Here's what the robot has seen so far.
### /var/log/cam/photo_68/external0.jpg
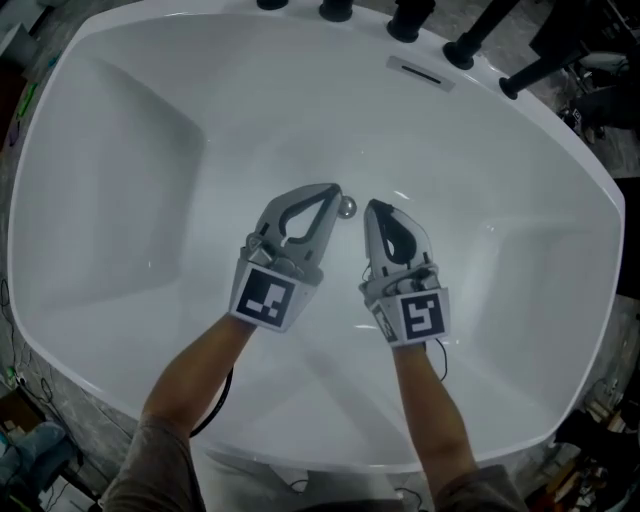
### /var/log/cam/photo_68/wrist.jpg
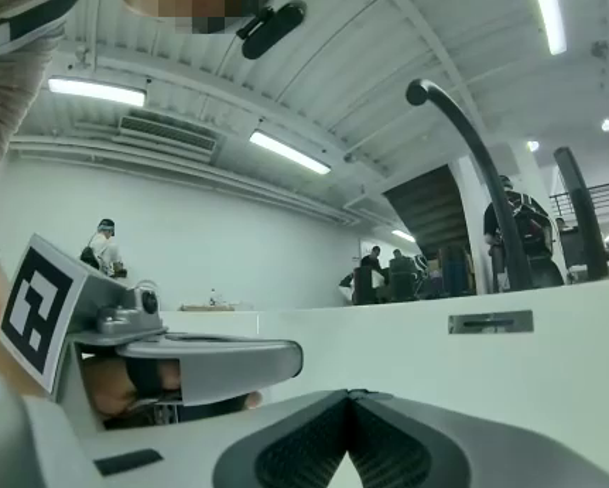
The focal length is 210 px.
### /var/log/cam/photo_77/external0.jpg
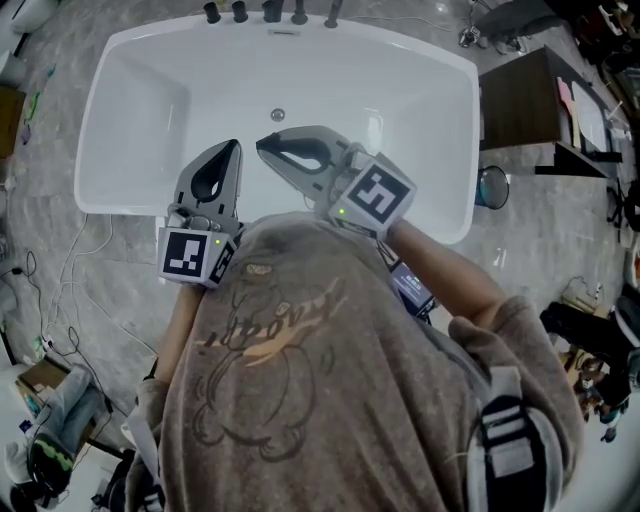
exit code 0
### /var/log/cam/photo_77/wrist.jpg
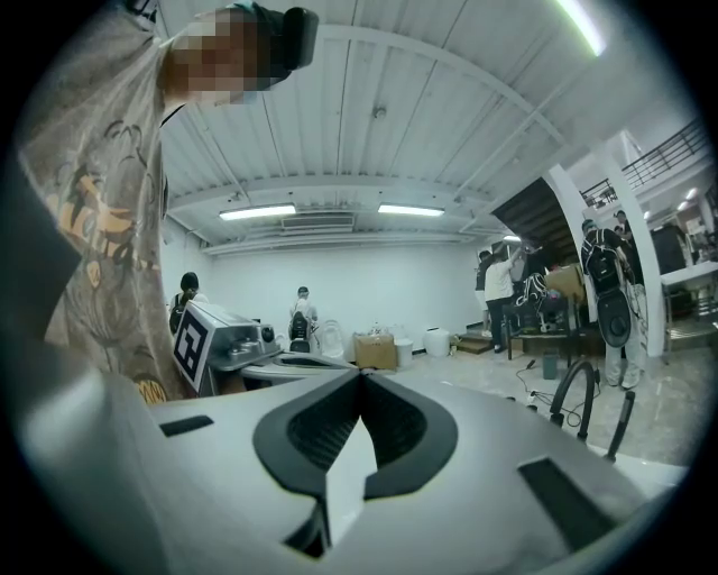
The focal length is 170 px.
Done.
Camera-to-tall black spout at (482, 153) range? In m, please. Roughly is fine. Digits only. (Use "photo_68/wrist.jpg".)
0.3
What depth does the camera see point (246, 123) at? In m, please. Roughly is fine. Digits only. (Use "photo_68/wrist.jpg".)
2.7
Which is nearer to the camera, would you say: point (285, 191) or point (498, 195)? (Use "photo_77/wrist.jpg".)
point (285, 191)
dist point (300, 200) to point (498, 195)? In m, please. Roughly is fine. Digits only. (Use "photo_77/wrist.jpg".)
3.5
